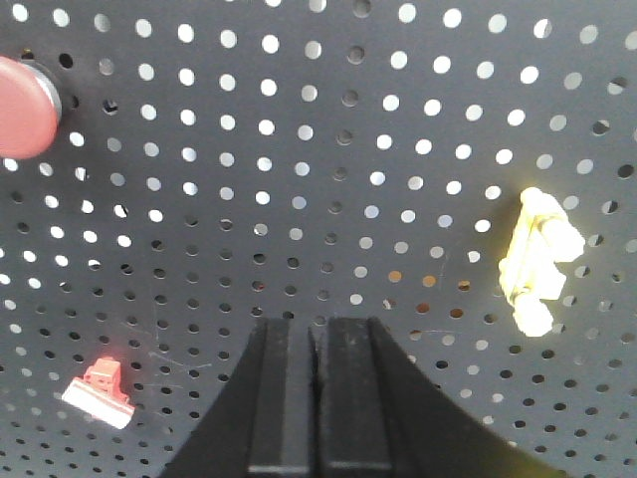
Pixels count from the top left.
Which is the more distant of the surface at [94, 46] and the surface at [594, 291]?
The surface at [594, 291].

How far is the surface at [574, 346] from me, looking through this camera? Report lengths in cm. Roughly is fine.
24 centimeters.

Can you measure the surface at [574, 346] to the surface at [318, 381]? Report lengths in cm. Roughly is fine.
20 centimeters.

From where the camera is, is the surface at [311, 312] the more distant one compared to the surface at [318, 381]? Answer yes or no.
Yes.

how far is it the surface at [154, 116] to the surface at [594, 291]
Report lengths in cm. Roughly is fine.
21 centimeters.

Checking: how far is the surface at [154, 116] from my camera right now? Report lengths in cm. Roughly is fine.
21 centimeters.

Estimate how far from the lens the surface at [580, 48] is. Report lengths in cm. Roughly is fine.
18 centimeters.

